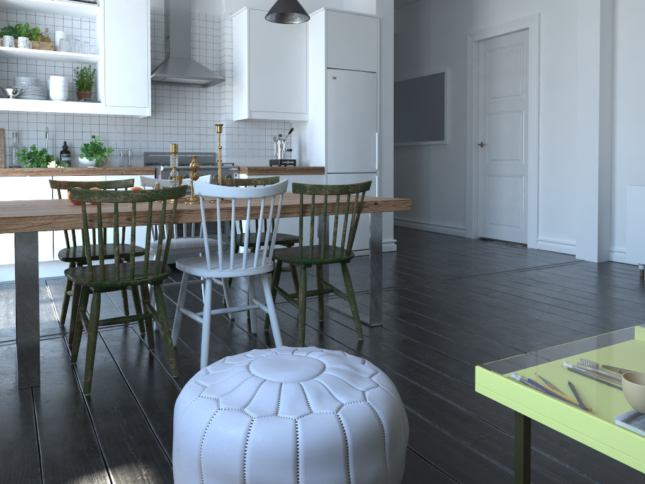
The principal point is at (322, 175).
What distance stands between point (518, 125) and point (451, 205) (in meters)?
1.39

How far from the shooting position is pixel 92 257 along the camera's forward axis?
284 centimetres

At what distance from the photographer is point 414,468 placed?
1.68 m

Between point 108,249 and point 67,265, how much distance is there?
1.74 metres

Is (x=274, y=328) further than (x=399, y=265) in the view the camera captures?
No

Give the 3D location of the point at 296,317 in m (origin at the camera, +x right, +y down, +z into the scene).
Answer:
(-0.15, 0.84, 3.30)

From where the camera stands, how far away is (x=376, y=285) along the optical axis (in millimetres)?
3126

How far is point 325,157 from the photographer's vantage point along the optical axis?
524 centimetres

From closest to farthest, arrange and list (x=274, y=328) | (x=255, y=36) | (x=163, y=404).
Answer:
(x=163, y=404) → (x=274, y=328) → (x=255, y=36)

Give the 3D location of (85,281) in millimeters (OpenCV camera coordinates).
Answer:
(-960, 427, 2245)

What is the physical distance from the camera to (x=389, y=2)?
566 cm

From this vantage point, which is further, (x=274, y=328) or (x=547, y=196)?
(x=547, y=196)

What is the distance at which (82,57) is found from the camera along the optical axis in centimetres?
466

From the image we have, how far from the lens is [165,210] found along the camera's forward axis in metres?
2.38

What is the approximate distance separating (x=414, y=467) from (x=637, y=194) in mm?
3543

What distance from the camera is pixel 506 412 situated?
2045 millimetres

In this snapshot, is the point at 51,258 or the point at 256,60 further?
the point at 256,60

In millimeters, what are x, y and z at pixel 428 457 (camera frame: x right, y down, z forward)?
(330, 880, 1736)

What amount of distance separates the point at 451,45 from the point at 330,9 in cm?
233

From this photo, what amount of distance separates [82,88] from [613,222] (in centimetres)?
495

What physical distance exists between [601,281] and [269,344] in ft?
9.29

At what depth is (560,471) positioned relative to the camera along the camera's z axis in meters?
1.66

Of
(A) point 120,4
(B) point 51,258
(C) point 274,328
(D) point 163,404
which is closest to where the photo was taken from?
(D) point 163,404
